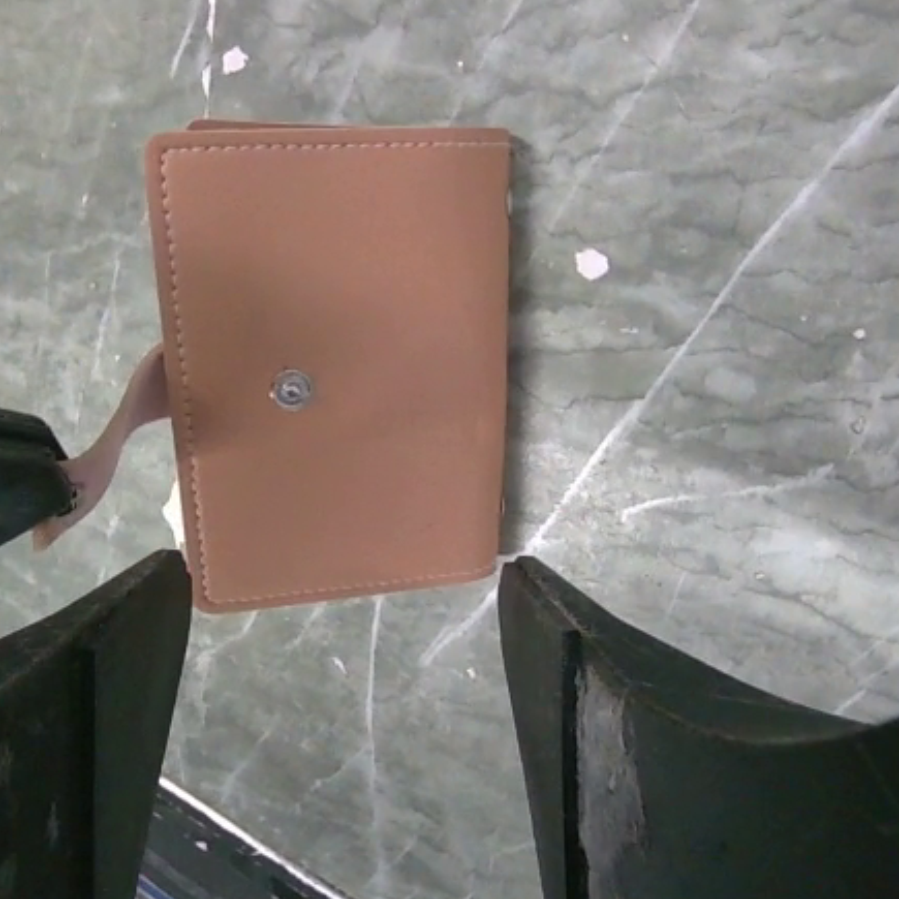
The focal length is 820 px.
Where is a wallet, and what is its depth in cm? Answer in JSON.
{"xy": [325, 373], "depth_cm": 17.5}
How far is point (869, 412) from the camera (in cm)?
16.0
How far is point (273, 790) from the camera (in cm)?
28.6
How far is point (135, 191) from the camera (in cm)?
24.6
